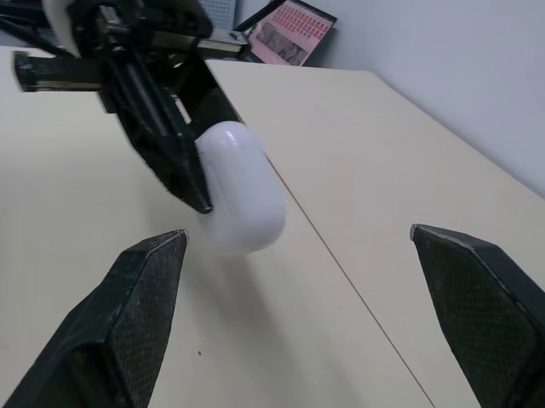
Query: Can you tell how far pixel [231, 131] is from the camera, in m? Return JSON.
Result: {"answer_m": 0.127}
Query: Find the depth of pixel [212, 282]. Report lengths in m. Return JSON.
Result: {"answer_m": 0.257}
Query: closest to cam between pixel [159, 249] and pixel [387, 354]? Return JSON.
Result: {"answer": "pixel [159, 249]"}
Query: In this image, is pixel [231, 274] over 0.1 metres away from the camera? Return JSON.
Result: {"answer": true}
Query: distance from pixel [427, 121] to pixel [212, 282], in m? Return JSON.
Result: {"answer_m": 0.577}
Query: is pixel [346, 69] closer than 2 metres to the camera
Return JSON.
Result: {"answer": true}
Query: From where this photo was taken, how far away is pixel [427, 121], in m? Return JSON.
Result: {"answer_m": 0.655}
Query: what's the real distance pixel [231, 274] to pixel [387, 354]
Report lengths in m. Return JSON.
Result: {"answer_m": 0.134}
